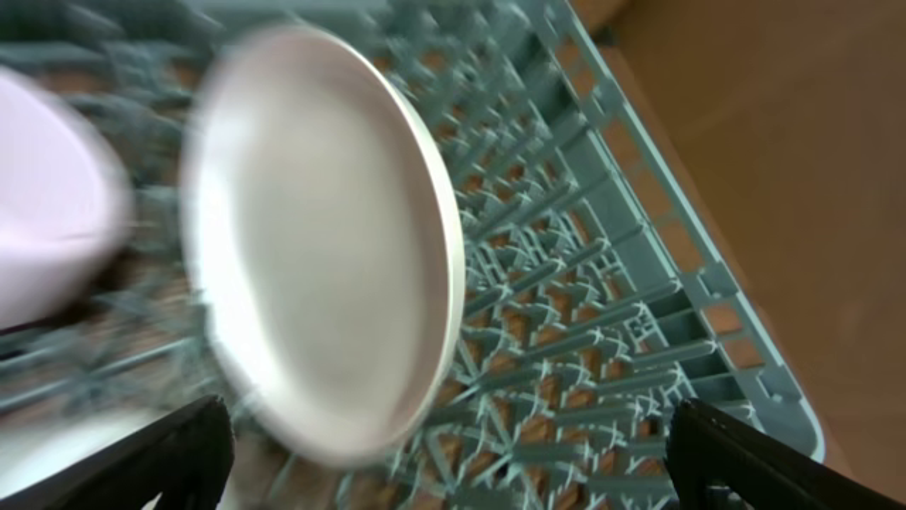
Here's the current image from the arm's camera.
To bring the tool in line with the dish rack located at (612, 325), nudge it right.
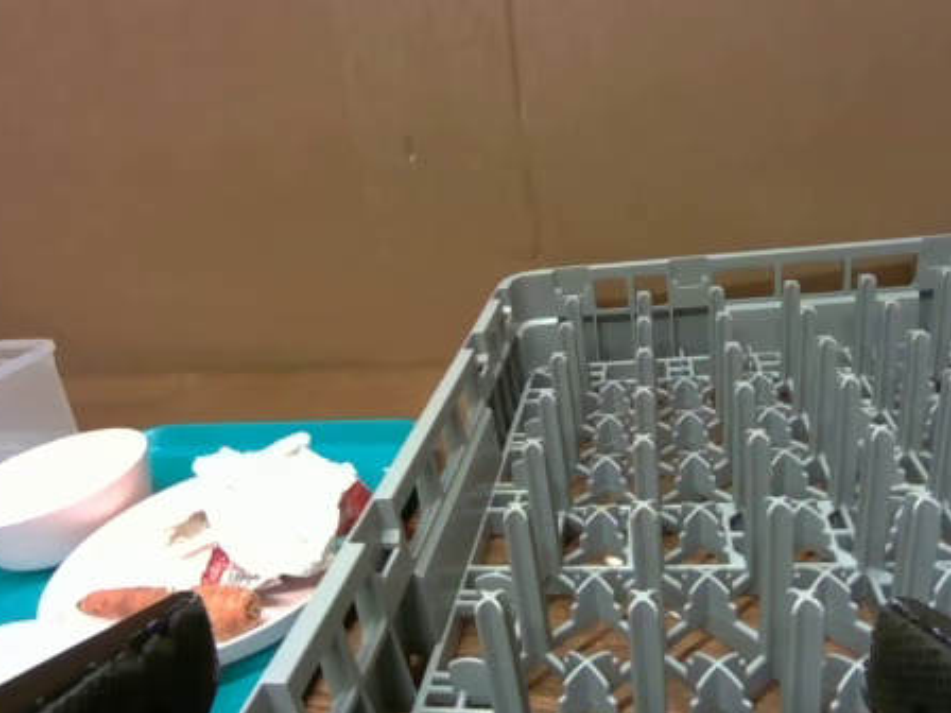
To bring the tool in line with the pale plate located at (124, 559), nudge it left.
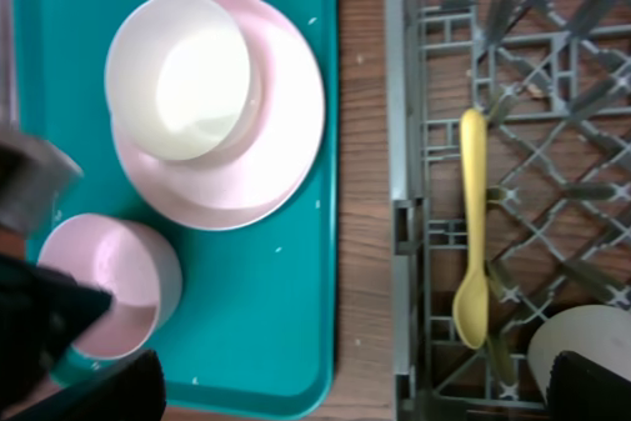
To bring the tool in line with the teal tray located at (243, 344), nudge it left.
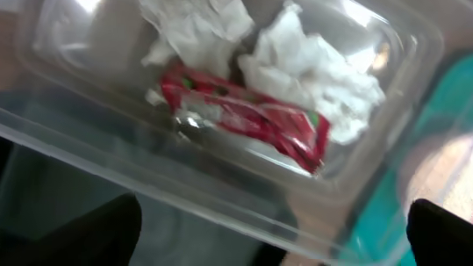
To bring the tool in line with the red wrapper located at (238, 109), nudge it left.
